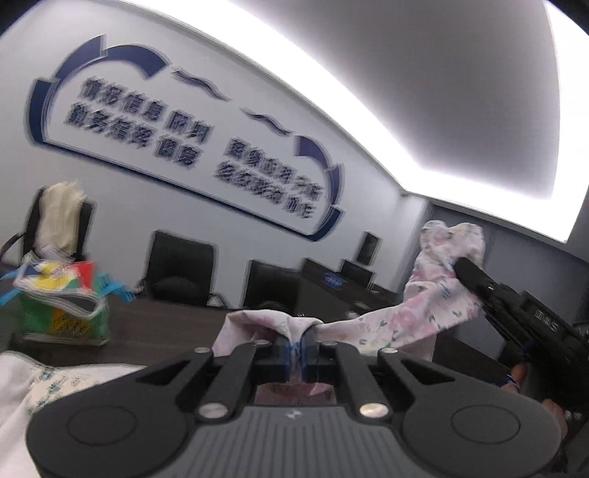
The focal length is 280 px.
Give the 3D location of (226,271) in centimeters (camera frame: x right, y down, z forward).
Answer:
(-75.3, 5.7, 296.5)

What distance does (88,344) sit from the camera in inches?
22.41

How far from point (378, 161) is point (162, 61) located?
3098mm

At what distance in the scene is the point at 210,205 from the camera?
2603 millimetres

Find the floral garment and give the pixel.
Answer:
(386, 324)

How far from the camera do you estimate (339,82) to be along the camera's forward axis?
2613 mm

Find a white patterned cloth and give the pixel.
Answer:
(32, 382)

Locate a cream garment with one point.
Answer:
[60, 217]

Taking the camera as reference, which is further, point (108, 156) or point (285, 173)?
point (285, 173)

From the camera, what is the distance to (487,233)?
333.7cm

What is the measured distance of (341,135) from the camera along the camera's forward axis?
126.81 inches

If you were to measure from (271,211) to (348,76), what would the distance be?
1808mm

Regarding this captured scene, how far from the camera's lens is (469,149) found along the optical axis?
265.2cm

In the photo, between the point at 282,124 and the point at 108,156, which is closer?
the point at 108,156

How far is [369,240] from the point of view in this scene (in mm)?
4243

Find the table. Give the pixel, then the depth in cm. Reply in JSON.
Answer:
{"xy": [166, 324], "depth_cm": 90.1}

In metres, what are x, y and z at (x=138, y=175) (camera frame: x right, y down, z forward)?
(-1.396, -0.819, 2.068)

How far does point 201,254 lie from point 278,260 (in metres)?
1.66

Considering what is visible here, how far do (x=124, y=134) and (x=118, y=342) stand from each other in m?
2.07

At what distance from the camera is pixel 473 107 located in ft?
6.36

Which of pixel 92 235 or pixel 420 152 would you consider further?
pixel 420 152

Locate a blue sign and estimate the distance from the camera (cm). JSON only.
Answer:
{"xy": [184, 147], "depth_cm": 222.8}

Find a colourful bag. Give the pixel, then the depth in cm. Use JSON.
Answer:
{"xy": [63, 304], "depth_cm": 48.2}
